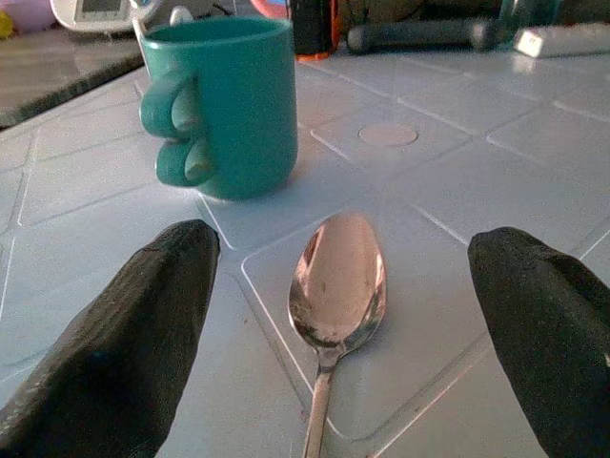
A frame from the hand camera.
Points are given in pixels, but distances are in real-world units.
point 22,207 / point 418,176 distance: 26 centimetres
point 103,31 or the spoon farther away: Point 103,31
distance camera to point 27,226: 23 centimetres
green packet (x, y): Not found
